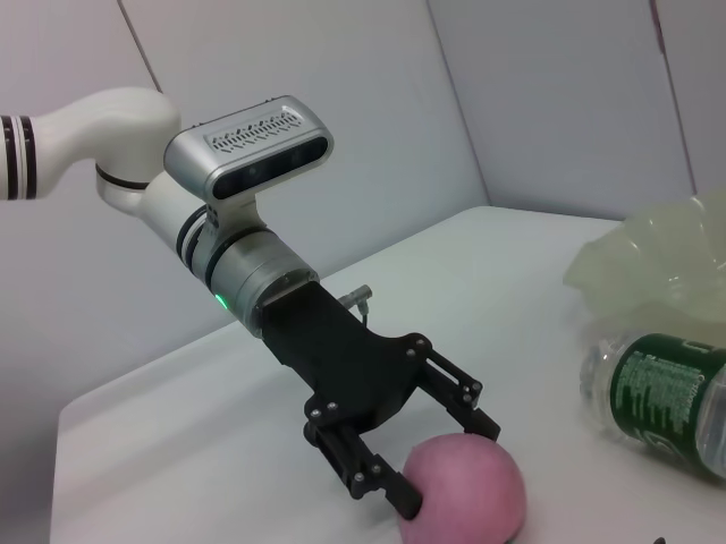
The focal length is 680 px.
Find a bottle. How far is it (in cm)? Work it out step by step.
Position in the image: (651, 388)
Endpoints: (648, 445), (674, 336)
Apparent span = sqrt((674 - 648)**2 + (445 - 336)**2) = 112 px
True span ~ 5.7 cm
Distance from the camera = focal length * true span / apparent span = 680 * 5.7 / 112 = 34.6 cm
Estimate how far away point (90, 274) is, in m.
0.80
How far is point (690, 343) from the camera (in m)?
0.35
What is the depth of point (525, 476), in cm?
39.4
